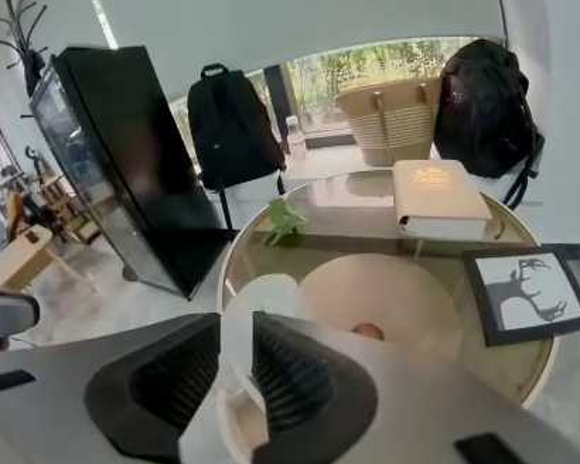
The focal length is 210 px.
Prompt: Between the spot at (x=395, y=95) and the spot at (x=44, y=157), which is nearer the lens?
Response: The spot at (x=395, y=95).

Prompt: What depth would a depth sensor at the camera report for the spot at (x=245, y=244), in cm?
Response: 47.6 cm.

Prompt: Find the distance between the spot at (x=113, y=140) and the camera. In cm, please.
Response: 51.2 cm.

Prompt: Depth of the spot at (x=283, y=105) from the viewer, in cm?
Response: 88.6 cm.

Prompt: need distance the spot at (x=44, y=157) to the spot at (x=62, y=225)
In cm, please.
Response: 92.2 cm.

